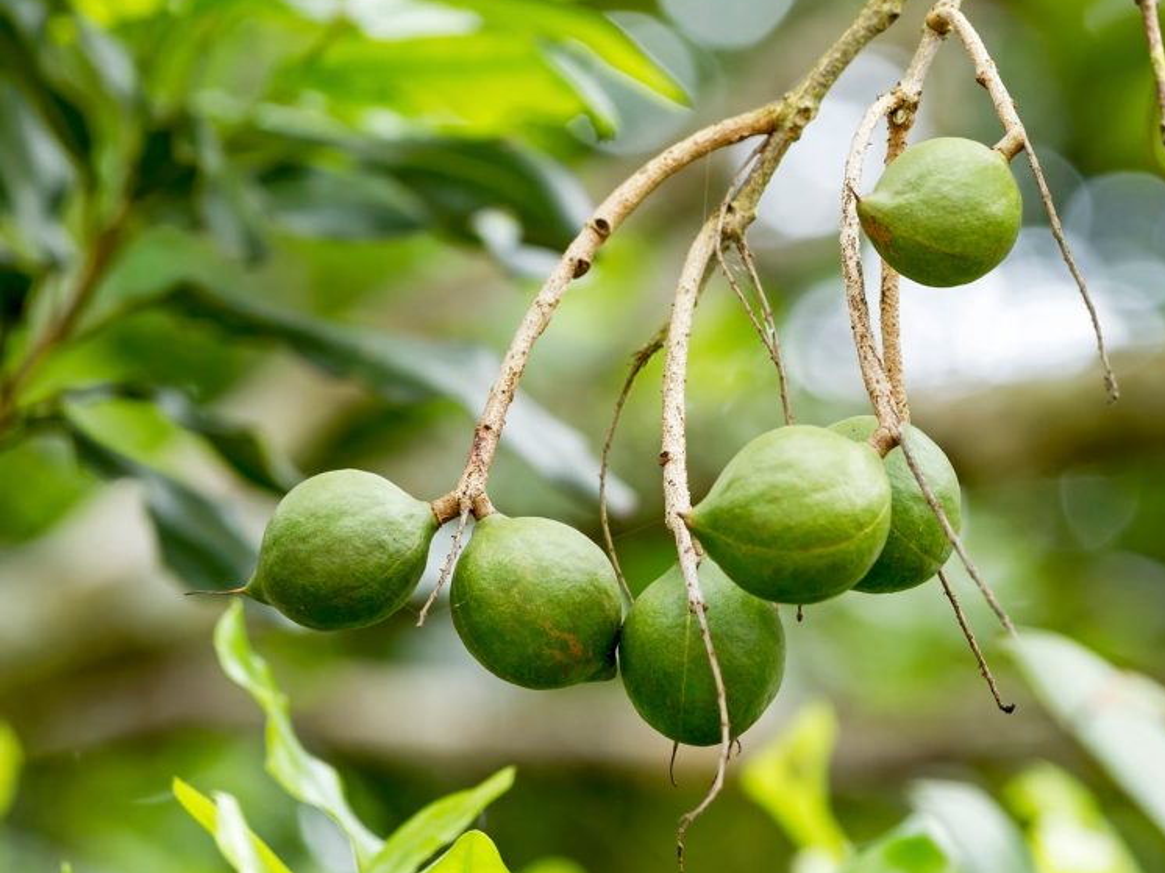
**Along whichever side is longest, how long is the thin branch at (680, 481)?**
9.5 cm

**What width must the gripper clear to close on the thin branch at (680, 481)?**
0.4 cm

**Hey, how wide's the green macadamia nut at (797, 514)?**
2.8 cm

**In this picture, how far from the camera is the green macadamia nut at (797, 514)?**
32.4 cm

